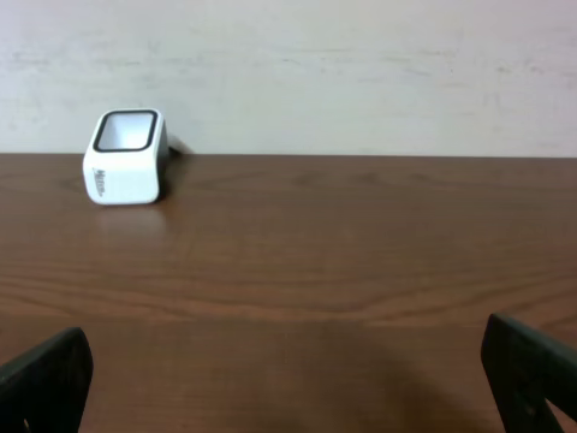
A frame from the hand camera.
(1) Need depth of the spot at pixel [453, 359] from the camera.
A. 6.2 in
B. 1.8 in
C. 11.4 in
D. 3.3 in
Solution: C
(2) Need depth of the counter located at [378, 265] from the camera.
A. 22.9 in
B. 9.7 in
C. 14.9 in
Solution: C
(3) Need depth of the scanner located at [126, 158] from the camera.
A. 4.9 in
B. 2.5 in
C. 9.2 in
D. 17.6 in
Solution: D
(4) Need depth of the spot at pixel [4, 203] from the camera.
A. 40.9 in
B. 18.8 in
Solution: B
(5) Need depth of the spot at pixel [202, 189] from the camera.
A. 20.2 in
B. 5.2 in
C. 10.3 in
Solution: A
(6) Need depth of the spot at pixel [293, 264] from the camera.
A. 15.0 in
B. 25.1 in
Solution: A
